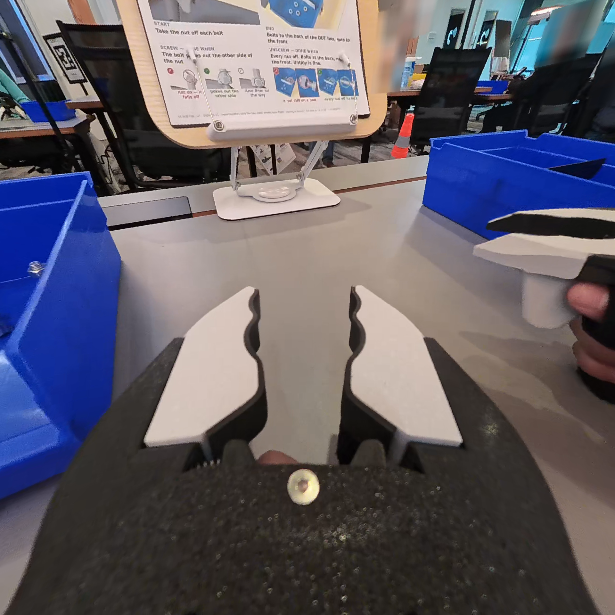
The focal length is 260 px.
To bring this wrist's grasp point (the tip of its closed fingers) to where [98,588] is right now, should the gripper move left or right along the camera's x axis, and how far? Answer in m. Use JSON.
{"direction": "left", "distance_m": 0.029}

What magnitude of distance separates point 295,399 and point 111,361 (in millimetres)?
154

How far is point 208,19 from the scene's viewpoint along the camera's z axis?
0.313 metres

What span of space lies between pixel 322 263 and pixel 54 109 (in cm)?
247.7

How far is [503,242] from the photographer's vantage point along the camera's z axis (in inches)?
6.55

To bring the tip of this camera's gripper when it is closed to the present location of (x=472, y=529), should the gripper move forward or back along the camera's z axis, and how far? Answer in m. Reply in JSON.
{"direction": "back", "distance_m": 0.099}

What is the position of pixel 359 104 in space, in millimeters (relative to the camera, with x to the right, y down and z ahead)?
(77, -303, 385)

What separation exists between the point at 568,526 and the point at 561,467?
1.29 inches

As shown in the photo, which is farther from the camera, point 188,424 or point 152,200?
point 152,200

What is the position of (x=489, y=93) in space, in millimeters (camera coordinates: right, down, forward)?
(1832, -2152, 2596)

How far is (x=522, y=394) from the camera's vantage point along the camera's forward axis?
19.6 cm

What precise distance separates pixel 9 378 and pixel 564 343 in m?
0.470

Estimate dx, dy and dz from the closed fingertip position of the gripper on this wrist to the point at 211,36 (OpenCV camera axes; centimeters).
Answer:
(-11.7, -32.3, 17.3)

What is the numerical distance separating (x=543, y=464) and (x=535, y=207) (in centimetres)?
28.3

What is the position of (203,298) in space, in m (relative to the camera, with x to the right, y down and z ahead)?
(-0.114, -0.010, 0.283)

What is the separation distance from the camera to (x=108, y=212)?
458 millimetres

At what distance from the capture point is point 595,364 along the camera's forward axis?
0.180 meters

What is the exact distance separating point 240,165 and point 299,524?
3.888 metres

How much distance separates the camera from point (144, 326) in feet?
0.825

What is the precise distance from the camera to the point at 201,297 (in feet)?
0.928

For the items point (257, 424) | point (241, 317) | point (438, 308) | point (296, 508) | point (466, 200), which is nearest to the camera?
point (296, 508)

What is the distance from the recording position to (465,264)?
0.329 metres

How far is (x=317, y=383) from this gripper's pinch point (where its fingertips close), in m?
0.093

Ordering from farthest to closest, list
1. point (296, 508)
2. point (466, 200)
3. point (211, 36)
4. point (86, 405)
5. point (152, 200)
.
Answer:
point (152, 200)
point (466, 200)
point (211, 36)
point (86, 405)
point (296, 508)

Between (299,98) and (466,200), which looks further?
(466,200)

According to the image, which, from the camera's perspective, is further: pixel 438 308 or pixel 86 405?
pixel 438 308

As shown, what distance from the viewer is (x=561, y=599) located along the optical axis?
40 mm
